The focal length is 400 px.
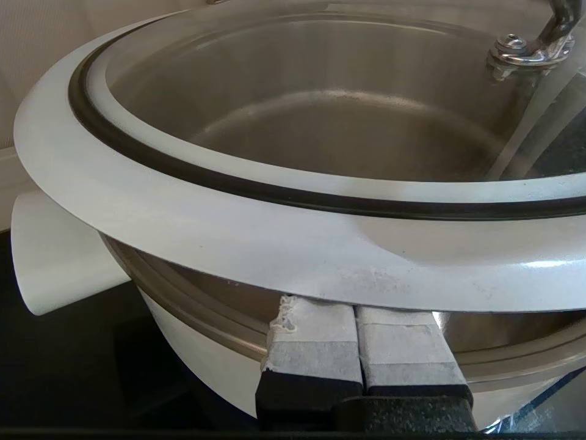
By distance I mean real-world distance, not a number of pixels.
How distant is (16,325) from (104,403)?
3.59 inches

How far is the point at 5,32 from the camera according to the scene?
30.7 cm

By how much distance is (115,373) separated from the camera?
0.247m

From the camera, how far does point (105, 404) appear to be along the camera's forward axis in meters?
0.235

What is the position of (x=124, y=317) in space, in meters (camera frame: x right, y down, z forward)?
(-0.115, 0.067, 0.274)

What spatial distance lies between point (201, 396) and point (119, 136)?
0.182m

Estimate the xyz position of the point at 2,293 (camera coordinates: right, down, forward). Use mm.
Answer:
(-209, 53, 291)

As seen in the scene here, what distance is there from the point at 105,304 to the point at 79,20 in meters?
0.227

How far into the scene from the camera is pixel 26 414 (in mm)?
232

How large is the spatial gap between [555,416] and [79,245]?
0.282 meters

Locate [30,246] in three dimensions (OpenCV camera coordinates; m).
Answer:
(-0.126, 0.013, 0.194)

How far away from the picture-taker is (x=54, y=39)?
1.061 ft

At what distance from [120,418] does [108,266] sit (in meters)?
0.098

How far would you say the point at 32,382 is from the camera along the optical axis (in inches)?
9.61

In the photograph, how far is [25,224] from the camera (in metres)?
0.199

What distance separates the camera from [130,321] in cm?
27.2

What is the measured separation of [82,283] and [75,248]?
0.69 inches

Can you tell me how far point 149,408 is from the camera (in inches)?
9.15

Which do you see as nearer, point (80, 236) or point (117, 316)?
point (80, 236)
